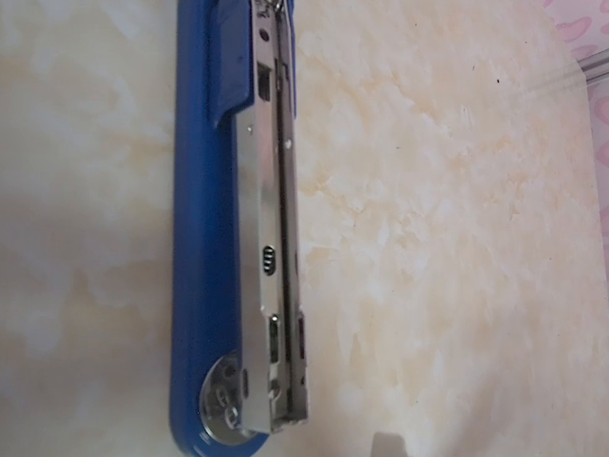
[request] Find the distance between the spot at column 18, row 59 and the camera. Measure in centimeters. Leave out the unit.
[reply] 12.9
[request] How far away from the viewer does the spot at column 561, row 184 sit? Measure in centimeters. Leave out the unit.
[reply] 45.7
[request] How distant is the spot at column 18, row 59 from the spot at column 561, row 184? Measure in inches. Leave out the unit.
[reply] 19.9
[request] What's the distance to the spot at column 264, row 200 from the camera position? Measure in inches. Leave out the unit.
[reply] 5.4
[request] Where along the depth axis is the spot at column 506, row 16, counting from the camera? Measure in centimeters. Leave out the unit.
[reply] 39.5
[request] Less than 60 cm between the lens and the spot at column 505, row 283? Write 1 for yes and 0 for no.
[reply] 1
